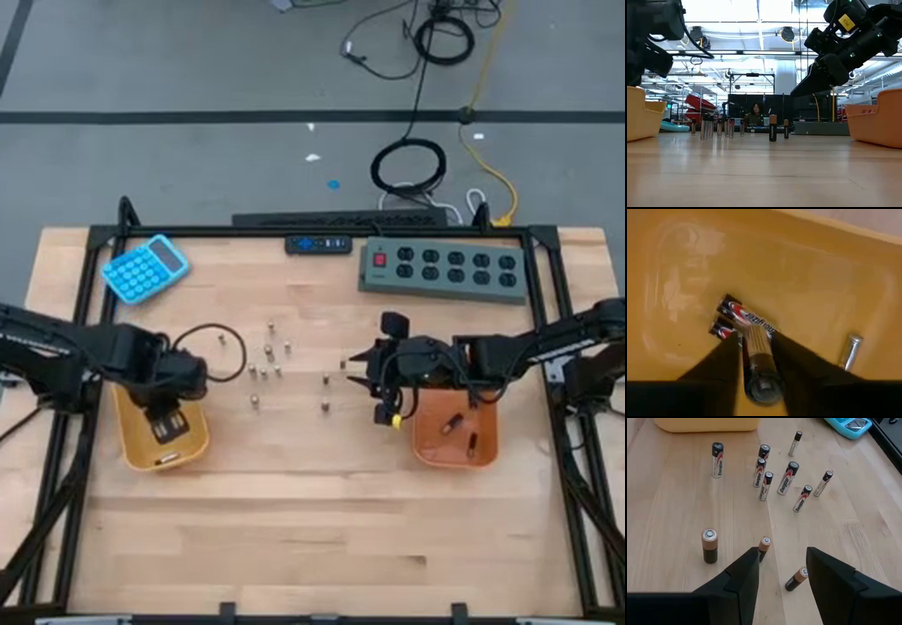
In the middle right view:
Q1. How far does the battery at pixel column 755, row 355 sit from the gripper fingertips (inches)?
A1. Approx. 1.1 inches.

